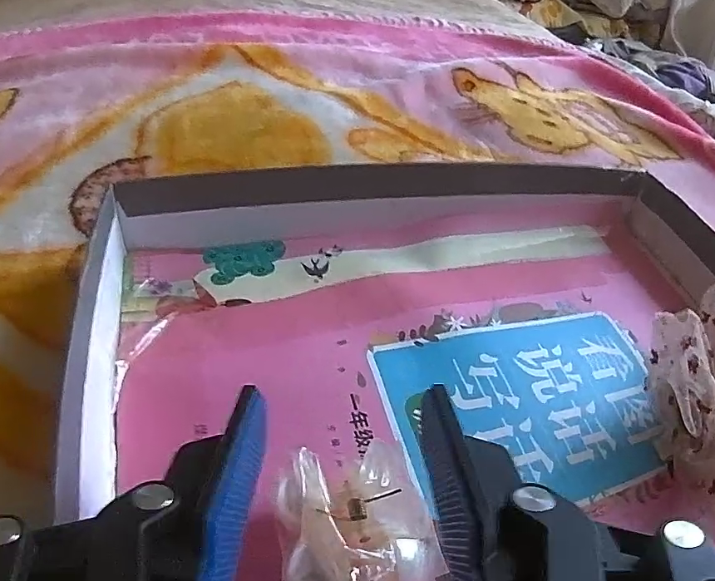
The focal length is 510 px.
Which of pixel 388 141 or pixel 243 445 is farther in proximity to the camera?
pixel 388 141

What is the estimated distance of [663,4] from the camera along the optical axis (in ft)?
4.23

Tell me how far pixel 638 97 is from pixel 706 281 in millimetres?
375

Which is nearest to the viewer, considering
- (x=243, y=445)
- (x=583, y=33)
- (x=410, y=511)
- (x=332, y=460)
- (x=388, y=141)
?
(x=243, y=445)

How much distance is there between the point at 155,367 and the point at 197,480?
0.351 feet

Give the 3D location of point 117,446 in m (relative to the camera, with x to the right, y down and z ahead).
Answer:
(-0.079, 0.052, 0.151)

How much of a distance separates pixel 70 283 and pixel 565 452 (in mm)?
213

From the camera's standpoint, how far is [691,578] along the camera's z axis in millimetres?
53

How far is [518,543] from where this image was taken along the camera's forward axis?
7.0 centimetres

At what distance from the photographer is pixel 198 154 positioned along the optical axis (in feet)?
0.97

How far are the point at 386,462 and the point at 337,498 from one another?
18mm

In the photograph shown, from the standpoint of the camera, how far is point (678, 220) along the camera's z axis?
0.855 feet

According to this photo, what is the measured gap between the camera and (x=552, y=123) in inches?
16.14

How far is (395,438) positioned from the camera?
17.0 cm

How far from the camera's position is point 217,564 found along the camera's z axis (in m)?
0.07

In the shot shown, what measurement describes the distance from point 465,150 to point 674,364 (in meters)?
0.24

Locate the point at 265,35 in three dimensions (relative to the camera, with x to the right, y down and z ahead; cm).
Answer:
(-9.3, -26.2, 47.5)

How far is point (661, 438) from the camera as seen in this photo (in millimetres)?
174

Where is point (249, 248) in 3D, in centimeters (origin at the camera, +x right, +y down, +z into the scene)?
(-5.0, -2.0, 23.3)

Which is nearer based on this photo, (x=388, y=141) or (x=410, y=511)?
(x=410, y=511)

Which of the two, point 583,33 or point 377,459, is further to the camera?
point 583,33

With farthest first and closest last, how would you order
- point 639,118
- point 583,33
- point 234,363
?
point 583,33 → point 639,118 → point 234,363

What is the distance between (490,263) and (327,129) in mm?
158
